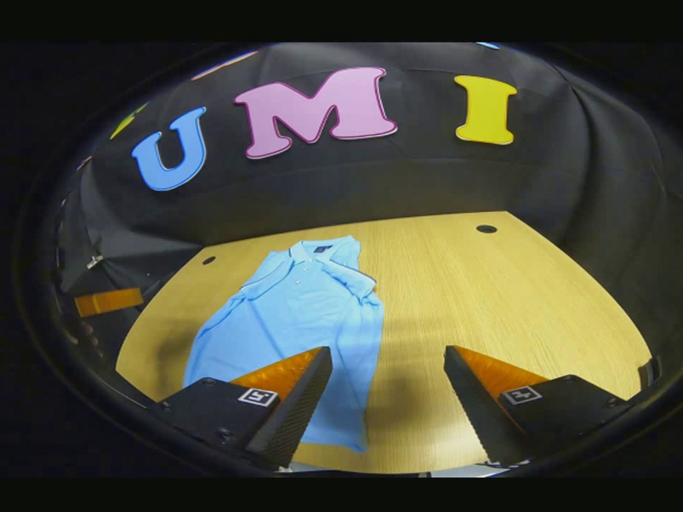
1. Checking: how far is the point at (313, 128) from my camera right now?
approximately 48.1 centimetres
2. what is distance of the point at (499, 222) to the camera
approximately 55.2 centimetres
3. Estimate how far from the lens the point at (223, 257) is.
approximately 70.1 centimetres
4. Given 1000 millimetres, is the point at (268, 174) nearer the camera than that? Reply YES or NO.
YES
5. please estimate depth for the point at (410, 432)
approximately 16.3 centimetres
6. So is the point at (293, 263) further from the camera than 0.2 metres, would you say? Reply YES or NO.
YES
